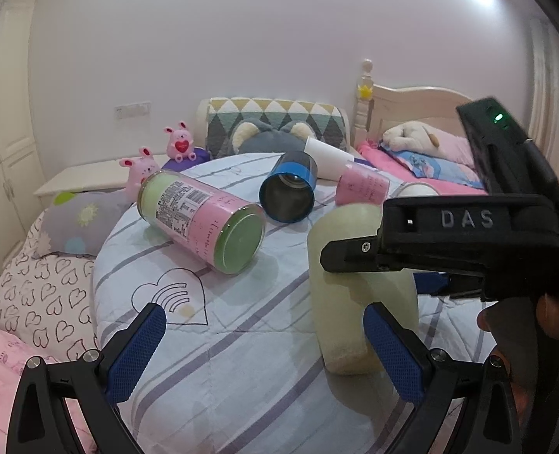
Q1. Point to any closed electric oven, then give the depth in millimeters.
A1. Not in the image

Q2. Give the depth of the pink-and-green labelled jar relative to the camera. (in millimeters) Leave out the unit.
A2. 180

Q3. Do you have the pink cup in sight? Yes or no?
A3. Yes

